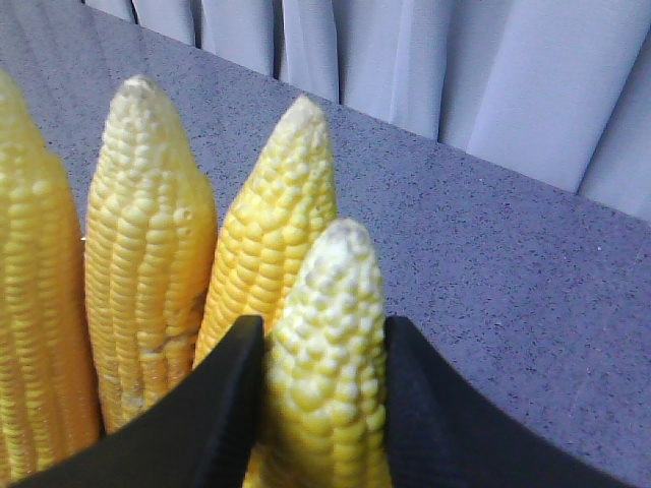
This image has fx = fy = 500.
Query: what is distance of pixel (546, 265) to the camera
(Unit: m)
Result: 0.379 m
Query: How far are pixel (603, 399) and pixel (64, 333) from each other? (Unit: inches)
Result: 11.8 in
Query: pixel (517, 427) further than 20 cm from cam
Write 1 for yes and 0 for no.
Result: 0
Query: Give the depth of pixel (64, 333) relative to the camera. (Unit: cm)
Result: 17.8 cm
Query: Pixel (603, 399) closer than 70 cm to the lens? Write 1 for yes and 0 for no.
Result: 1
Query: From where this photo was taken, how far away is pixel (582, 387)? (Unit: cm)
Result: 31.3 cm
